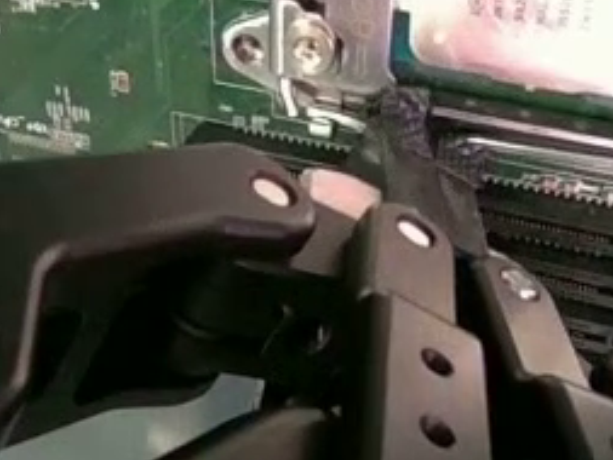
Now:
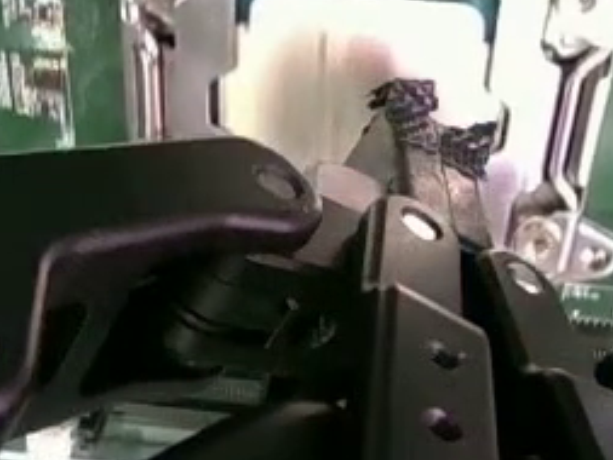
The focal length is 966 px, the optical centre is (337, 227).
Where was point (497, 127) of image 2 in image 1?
out of view
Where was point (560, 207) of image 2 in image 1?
out of view
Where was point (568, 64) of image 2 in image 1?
out of view
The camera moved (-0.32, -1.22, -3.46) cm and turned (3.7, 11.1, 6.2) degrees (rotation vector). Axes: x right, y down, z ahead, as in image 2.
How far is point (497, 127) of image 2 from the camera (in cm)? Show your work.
Match in image 1: out of view, so can't triangulate
Estimated depth ≈ 17.0 cm
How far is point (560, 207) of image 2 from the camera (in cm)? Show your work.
Match in image 1: out of view, so can't triangulate
Estimated depth ≈ 17.4 cm
